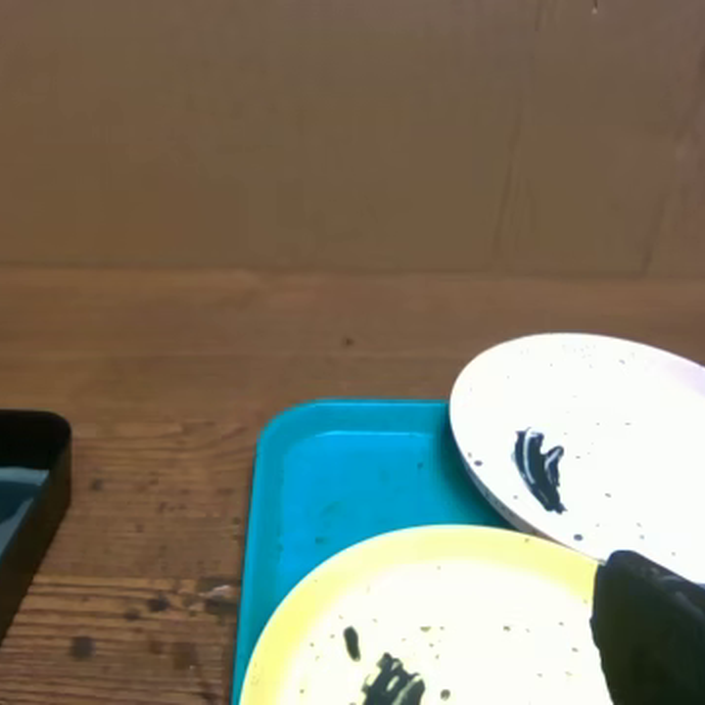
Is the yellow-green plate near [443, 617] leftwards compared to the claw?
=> No.
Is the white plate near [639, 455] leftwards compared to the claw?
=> No.
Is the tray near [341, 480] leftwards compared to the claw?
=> No.
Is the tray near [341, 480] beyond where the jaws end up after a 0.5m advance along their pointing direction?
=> No.
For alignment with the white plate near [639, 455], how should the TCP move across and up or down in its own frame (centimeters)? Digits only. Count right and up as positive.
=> [20.2, -13.8]
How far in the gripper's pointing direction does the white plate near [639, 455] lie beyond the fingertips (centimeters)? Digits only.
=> 22.9
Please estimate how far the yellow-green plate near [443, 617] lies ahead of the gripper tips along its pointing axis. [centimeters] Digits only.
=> 12.4
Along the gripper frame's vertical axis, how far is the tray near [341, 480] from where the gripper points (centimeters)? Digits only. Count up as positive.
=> -14.6
